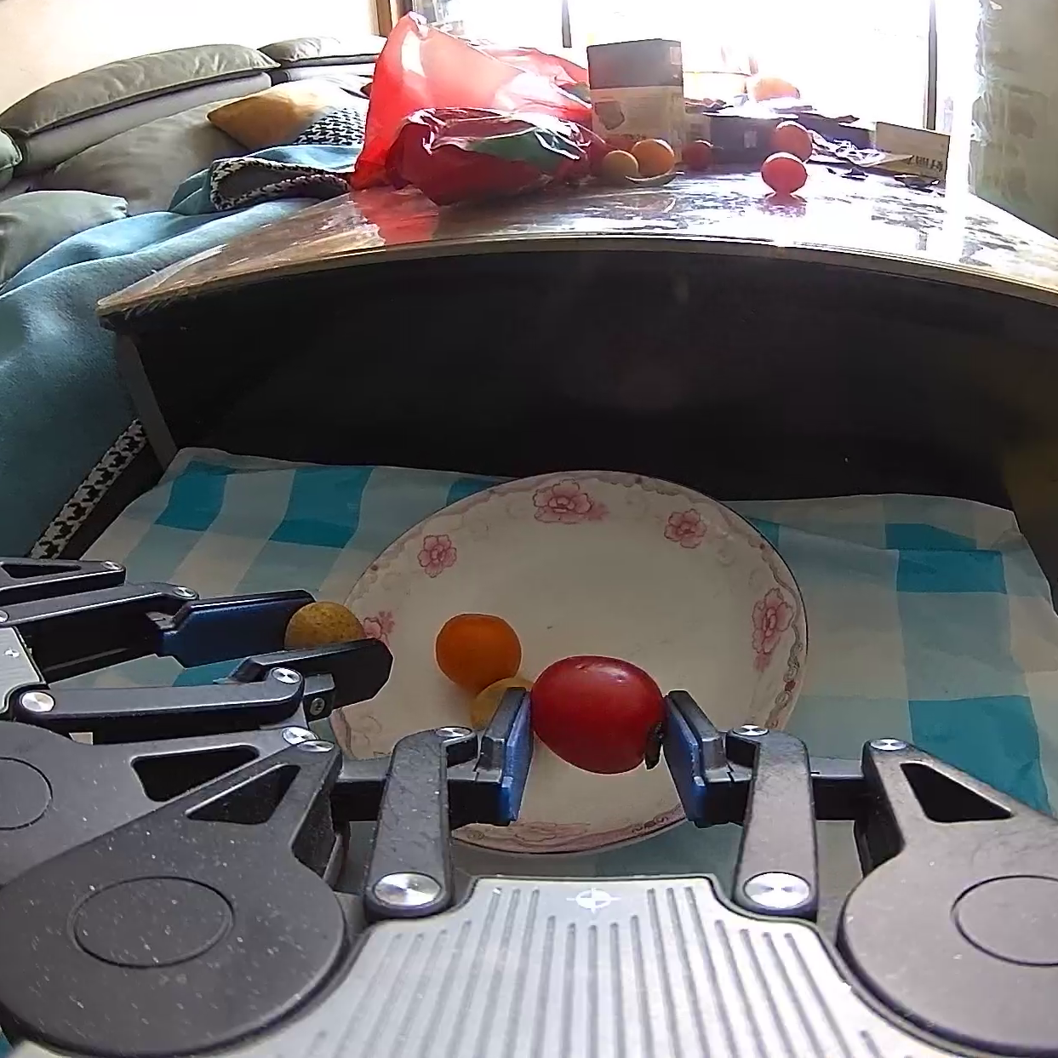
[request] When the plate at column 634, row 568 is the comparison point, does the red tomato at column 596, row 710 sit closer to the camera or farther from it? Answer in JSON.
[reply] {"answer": "closer"}
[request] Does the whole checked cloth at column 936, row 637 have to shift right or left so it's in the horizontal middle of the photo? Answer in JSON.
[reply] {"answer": "left"}
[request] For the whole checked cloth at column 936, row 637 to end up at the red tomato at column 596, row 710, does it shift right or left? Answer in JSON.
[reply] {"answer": "left"}
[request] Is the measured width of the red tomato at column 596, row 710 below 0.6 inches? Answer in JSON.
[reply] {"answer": false}
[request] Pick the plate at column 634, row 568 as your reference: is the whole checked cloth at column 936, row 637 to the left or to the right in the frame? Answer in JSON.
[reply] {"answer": "right"}
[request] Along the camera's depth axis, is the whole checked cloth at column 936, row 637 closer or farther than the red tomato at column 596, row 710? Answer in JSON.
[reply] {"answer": "farther"}
